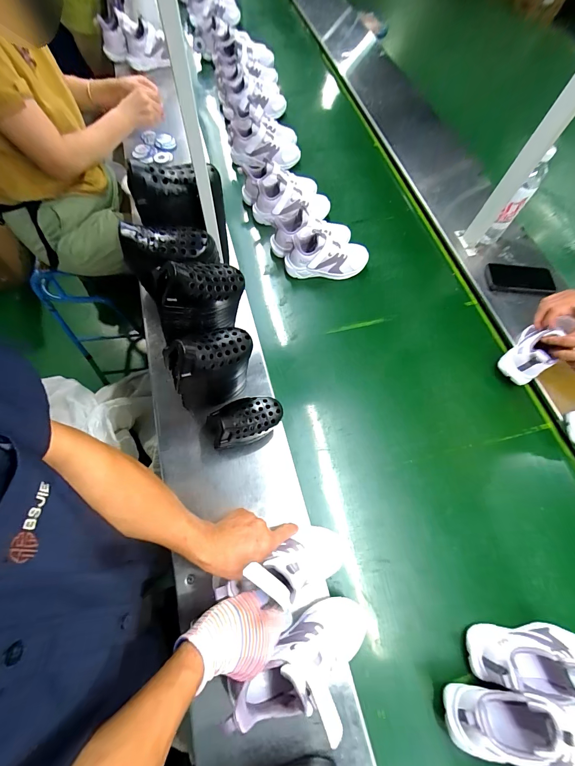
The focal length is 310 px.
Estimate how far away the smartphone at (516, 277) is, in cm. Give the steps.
Opposite edges: (485, 276), (554, 282)
Real span parallel to the image plane: about 17.4 cm
Span in the image = sqrt((554 - 485)^2 + (282 - 276)^2) = 69 px
Distance = focal length * real span / span in the image = 310 * 17.4 / 69 = 78.2 cm
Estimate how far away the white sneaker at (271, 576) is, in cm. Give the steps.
Opposite edges: (218, 599), (322, 527)
Real span parallel to the image plane: about 19.4 cm
Span in the image = sqrt((322 - 218)^2 + (599 - 527)^2) = 126 px
Distance = focal length * real span / span in the image = 310 * 19.4 / 126 = 47.7 cm
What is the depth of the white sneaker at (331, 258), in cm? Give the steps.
Opposite edges: (285, 256), (369, 259)
Real span parallel to the image plane: about 20.7 cm
Span in the image = sqrt((369 - 285)^2 + (259 - 256)^2) = 84 px
Distance = focal length * real span / span in the image = 310 * 20.7 / 84 = 76.4 cm
